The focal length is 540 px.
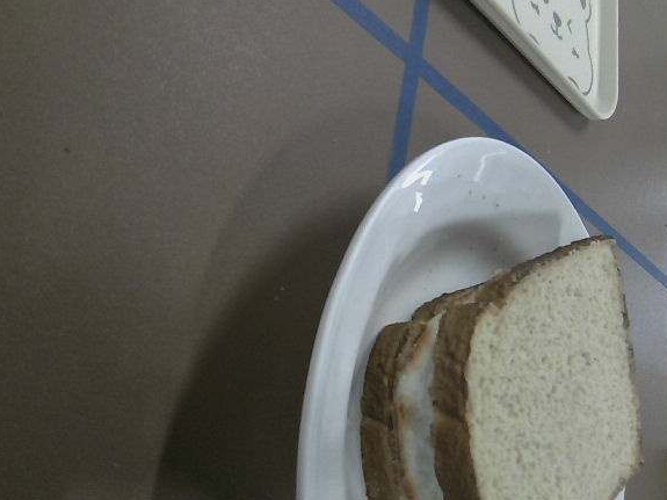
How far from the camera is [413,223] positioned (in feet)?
0.578

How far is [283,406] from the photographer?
17.9cm

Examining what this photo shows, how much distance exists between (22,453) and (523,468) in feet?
0.464

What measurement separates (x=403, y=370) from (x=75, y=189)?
0.108m

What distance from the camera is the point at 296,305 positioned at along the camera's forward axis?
7.34 inches

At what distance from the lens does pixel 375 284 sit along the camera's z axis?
6.05 inches

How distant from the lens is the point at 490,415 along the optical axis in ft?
0.524

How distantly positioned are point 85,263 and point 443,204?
4.60 inches

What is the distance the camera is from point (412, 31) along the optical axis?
244 mm

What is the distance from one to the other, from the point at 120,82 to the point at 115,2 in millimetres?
23

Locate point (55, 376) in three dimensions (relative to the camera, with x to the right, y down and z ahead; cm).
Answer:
(-6.9, 3.1, 13.2)

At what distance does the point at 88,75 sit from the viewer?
143mm

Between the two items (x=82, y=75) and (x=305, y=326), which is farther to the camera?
(x=305, y=326)

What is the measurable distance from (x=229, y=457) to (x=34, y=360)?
65mm

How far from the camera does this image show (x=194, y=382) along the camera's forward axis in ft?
0.518

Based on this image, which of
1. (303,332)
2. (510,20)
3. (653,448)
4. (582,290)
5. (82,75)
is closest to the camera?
(82,75)

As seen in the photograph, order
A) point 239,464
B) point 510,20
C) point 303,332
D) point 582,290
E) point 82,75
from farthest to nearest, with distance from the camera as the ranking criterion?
point 510,20
point 582,290
point 303,332
point 239,464
point 82,75

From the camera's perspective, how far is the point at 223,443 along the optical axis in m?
0.163

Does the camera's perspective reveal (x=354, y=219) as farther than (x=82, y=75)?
Yes

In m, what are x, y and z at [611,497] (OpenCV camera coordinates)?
(0.108, 0.096, 0.210)

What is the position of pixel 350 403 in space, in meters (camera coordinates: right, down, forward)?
(0.006, 0.049, 0.174)

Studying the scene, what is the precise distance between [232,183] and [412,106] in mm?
105

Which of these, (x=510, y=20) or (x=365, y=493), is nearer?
(x=365, y=493)
